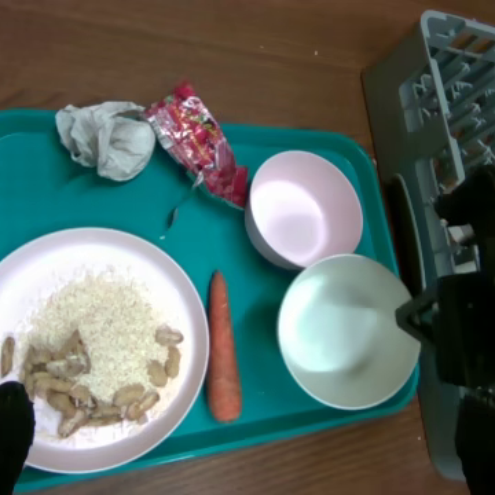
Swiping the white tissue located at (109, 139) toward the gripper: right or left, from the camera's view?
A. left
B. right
B.

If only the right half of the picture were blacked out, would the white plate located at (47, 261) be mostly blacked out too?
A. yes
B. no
B.

